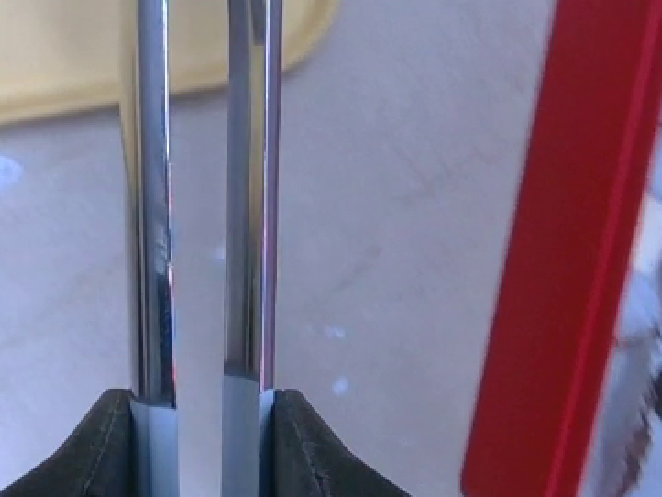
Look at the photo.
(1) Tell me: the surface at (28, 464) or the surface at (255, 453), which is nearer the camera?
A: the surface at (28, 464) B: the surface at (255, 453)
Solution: B: the surface at (255, 453)
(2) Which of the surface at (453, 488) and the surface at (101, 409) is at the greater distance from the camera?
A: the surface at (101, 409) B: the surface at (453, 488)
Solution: B: the surface at (453, 488)
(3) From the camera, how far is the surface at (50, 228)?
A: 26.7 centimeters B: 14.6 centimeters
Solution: A: 26.7 centimeters
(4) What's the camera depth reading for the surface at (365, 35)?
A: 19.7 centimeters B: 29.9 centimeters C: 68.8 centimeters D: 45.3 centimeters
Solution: B: 29.9 centimeters
